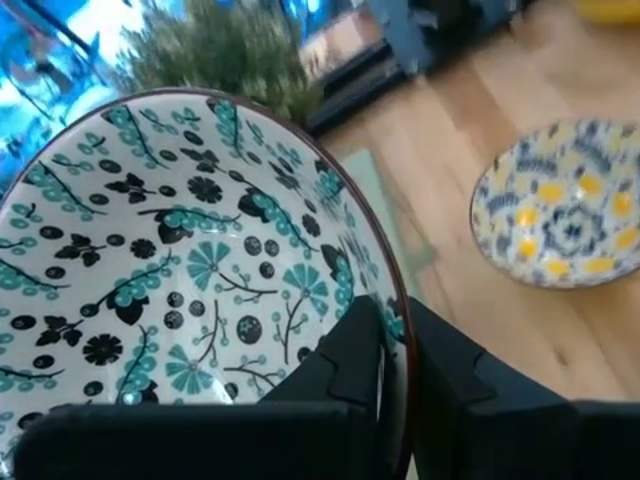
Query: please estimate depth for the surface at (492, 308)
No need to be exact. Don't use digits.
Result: Thirty-one centimetres.
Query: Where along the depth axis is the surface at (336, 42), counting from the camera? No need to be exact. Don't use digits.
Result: Fifty-five centimetres.
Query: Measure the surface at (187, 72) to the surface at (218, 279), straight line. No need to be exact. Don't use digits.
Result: Twenty-two centimetres.
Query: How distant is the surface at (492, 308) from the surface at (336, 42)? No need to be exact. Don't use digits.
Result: Forty centimetres.
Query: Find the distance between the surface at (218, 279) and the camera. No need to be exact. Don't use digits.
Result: Sixteen centimetres.
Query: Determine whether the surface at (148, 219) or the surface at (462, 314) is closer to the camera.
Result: The surface at (148, 219).
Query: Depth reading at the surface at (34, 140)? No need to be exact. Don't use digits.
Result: Three hundred forty-six centimetres.
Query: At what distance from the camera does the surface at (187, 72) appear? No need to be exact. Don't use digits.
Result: Thirty-two centimetres.
